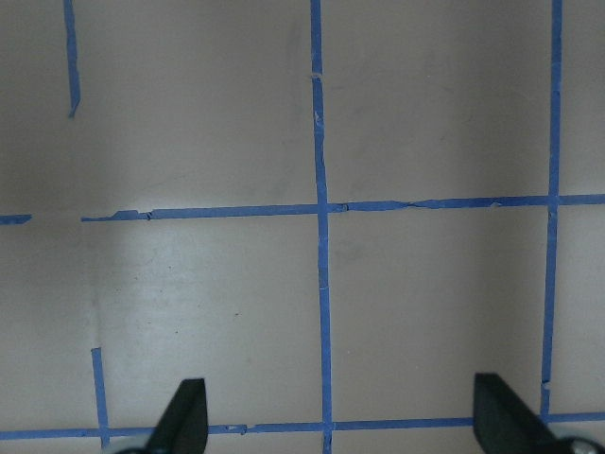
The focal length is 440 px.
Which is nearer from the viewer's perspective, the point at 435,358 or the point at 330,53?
the point at 330,53

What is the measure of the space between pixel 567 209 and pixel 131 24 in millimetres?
479

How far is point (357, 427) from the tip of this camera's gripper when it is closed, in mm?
363

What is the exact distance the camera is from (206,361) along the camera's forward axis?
1.554ft

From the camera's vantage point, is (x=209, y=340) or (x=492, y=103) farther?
(x=209, y=340)

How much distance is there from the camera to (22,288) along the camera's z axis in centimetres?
46.4

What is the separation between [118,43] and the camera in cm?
43.5

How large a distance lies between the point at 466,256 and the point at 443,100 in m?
0.162

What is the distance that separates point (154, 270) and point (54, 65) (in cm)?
22.7

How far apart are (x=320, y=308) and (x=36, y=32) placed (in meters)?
0.400

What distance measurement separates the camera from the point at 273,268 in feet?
1.514

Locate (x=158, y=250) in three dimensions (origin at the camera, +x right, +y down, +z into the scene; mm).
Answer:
(-153, 24, 460)

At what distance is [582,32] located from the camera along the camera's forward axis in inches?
17.04

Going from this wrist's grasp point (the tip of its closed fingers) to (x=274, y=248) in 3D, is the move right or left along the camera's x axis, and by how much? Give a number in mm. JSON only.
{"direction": "left", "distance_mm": 43}

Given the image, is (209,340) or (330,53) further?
(209,340)

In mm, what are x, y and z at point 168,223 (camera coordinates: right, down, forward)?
(-141, -4, 456)

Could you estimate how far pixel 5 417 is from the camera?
1.578 ft

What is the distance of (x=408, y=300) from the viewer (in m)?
0.466

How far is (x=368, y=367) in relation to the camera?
474 millimetres

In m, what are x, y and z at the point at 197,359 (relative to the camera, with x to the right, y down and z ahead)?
(-0.116, 0.143, 0.473)

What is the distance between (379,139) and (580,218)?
0.226 metres

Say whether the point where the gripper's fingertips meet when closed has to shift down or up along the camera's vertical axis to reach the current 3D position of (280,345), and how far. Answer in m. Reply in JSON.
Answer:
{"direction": "down", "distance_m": 0.070}

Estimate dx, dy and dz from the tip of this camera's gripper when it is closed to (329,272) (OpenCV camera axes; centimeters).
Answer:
(1.4, -1.0, 30.2)

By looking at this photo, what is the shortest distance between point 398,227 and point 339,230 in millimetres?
61

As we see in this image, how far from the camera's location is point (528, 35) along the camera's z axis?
0.433 metres
